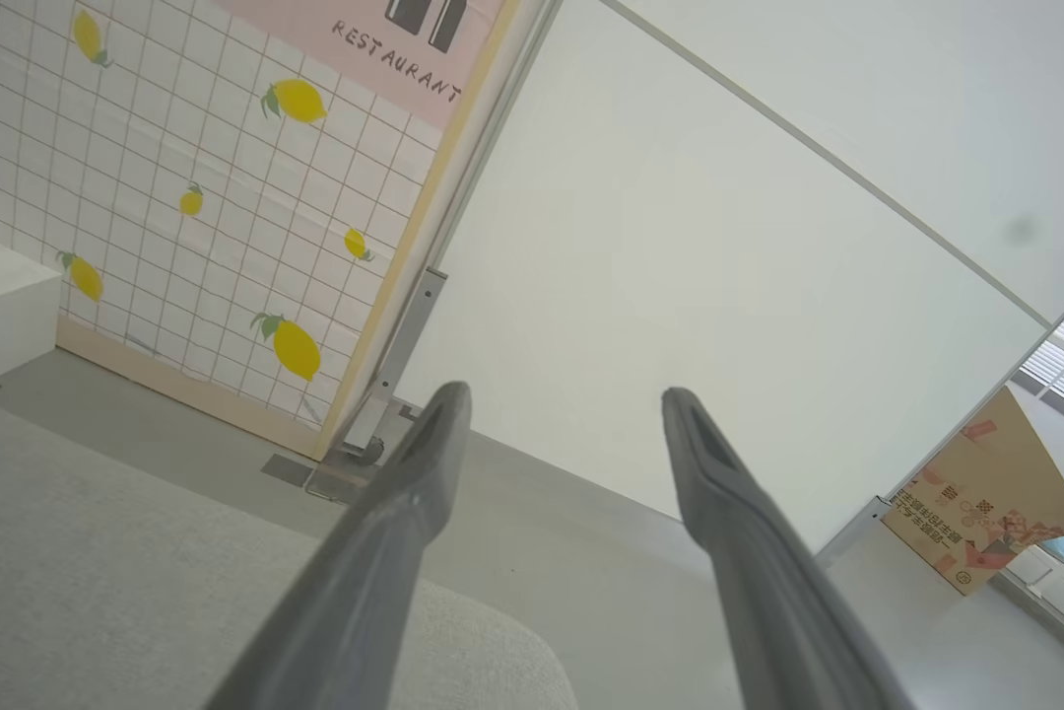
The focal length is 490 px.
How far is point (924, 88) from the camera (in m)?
0.808
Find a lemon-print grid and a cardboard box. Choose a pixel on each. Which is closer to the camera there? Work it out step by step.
Lemon-print grid: at (78, 144), depth: about 66.7 cm
Cardboard box: at (984, 504), depth: about 201.8 cm
Compare the depths: 66.7 < 201.8
Closer to the camera: lemon-print grid
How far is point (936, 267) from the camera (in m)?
0.925
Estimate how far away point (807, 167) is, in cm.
85.6
